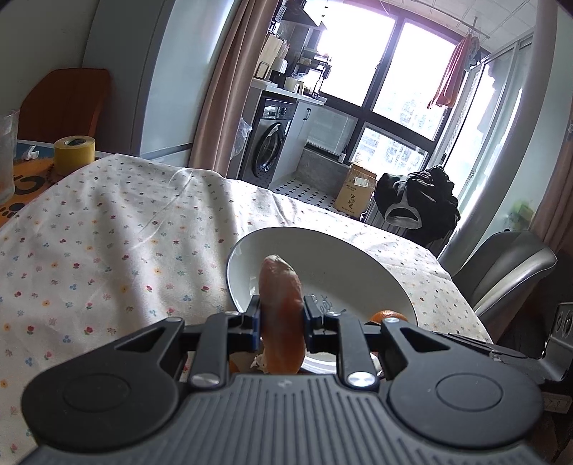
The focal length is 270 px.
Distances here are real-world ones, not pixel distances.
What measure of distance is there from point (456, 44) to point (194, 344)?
309.0 centimetres

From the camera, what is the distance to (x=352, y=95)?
7.988ft

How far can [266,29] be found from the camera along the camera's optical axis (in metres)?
0.950

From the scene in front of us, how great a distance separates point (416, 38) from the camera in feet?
6.037

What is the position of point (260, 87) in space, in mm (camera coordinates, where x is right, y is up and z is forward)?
(-132, 876, 1364)

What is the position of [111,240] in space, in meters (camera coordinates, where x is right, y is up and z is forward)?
(-0.185, -0.002, 0.246)

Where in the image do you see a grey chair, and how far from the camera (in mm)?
(501, 265), 875 mm

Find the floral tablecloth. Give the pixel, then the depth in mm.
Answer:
[107, 250], 234 mm

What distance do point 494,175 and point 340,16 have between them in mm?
2340

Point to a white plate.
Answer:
(344,258)

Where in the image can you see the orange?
[388,313]

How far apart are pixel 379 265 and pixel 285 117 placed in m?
1.817

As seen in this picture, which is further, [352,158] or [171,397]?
[352,158]

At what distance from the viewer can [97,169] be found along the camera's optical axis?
350 millimetres

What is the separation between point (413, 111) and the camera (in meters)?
2.221

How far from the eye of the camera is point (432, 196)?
1.075 meters

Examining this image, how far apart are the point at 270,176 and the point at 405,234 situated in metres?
1.294

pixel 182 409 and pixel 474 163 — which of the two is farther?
pixel 474 163

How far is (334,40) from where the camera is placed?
86.97 inches

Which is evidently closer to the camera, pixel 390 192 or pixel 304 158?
pixel 390 192

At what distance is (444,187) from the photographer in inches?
41.96

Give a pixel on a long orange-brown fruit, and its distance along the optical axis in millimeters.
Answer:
[279, 286], 122 millimeters
